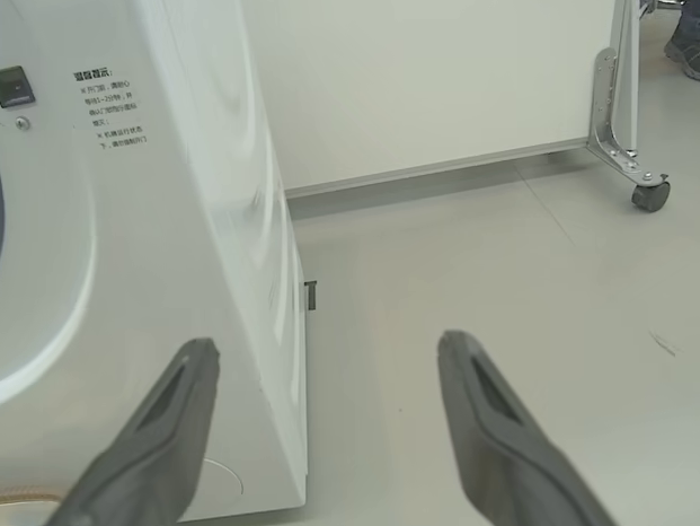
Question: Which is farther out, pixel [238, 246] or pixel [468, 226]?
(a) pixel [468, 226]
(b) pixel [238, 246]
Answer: (a) pixel [468, 226]

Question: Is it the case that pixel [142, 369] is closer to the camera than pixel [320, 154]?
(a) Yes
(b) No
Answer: (a) Yes

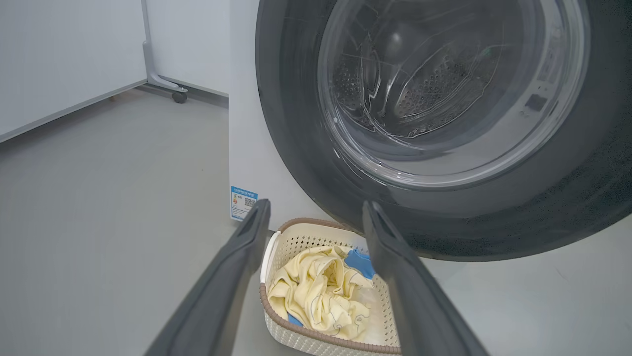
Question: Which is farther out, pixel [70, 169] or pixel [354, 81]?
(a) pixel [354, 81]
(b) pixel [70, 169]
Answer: (b) pixel [70, 169]

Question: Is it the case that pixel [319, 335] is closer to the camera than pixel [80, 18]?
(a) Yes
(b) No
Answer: (a) Yes

